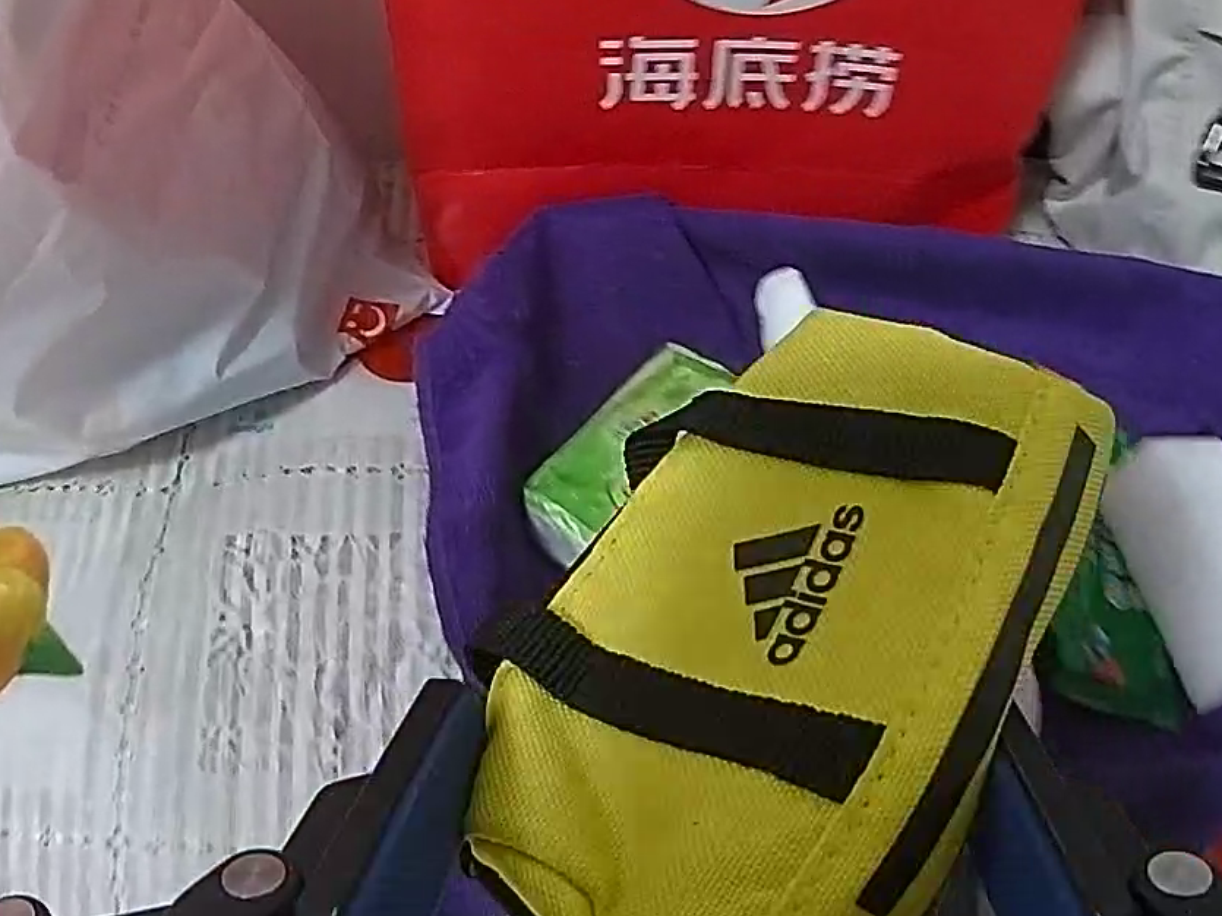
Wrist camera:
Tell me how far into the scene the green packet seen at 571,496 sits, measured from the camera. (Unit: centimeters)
23.9 cm
